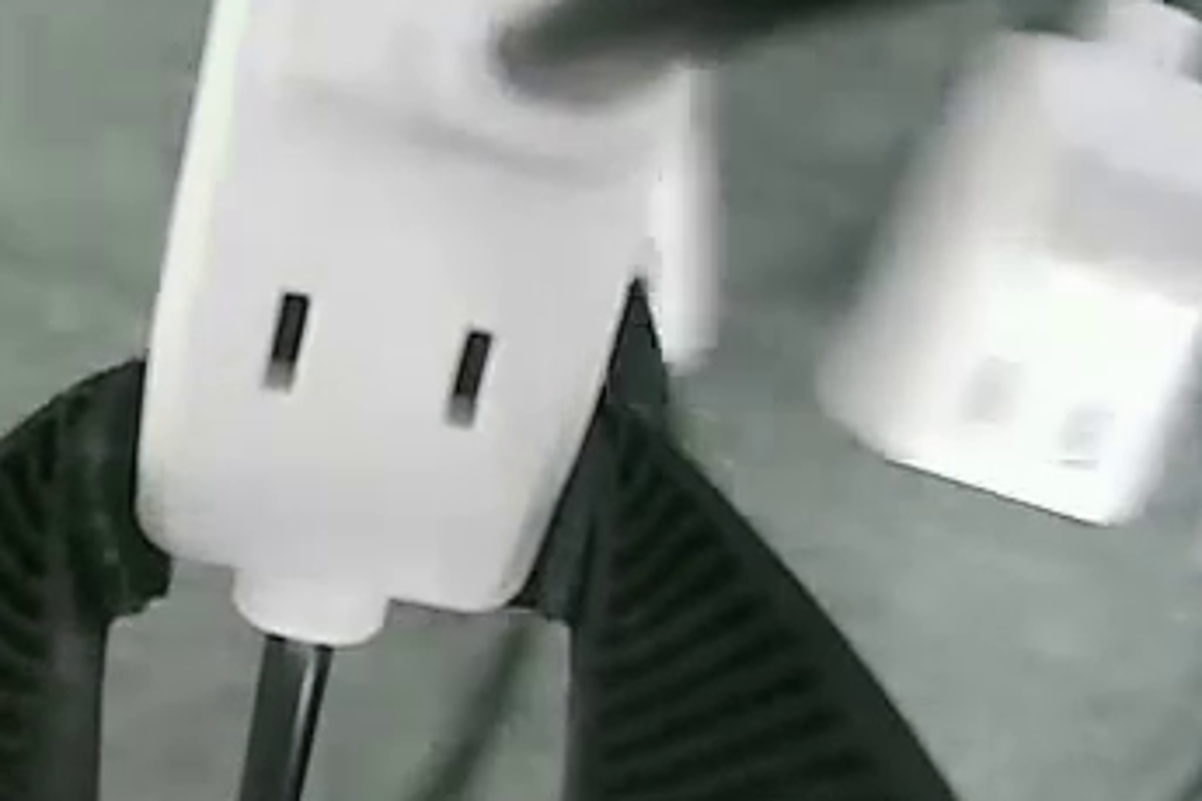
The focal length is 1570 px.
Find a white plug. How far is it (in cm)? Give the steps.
Position in the image: (1074, 235)
Edge pixels: (942, 134), (1178, 405)
Span in pixels = √((1178 − 942)² + (405 − 134)²) = 359 px
Physical span ≈ 3.9 cm
Distance = focal length × physical span / span in pixels = 1570 × 3.9 / 359 = 17.1 cm
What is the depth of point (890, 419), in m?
0.175
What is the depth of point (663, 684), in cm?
9.4
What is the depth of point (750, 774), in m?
0.088
